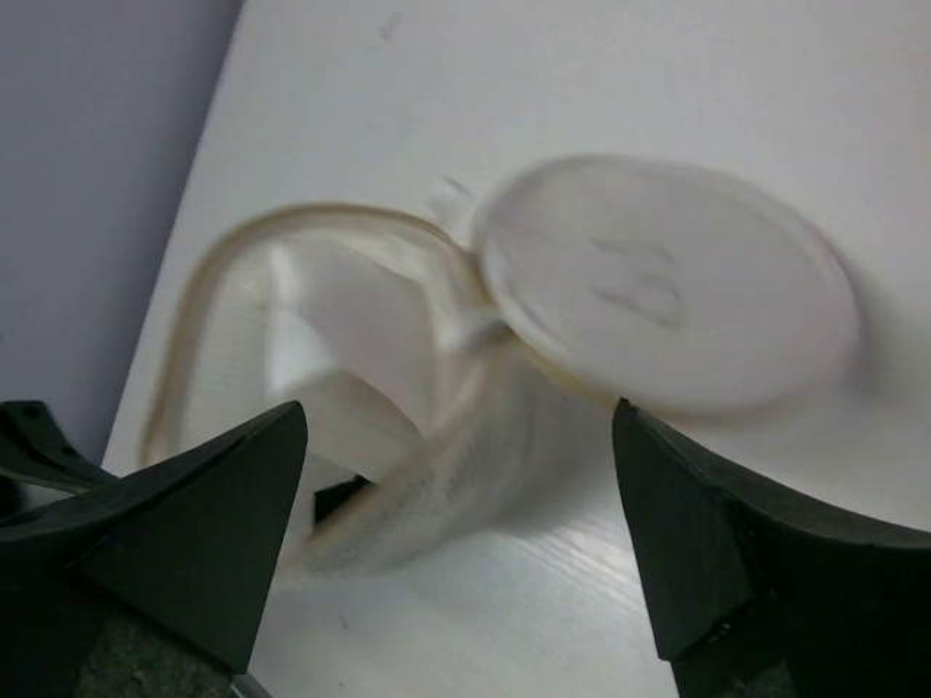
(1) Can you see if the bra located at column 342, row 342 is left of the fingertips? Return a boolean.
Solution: True
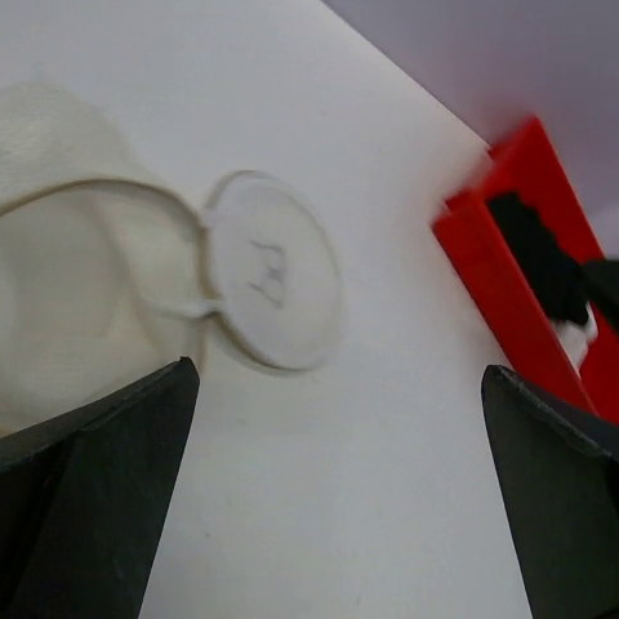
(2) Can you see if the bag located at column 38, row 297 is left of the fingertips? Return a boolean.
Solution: True
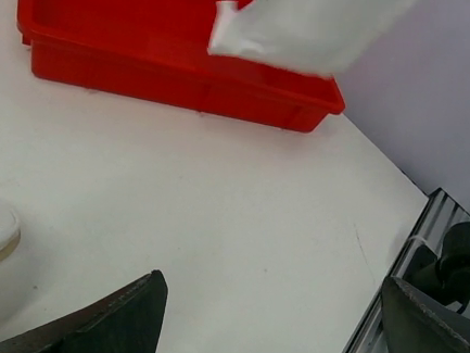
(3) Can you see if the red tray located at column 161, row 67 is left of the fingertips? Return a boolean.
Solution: True
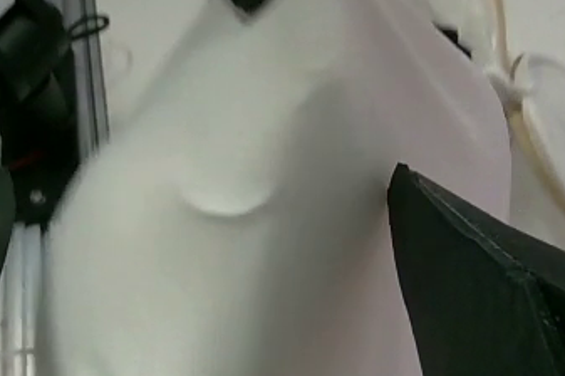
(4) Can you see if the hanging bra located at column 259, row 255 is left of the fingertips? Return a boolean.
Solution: False
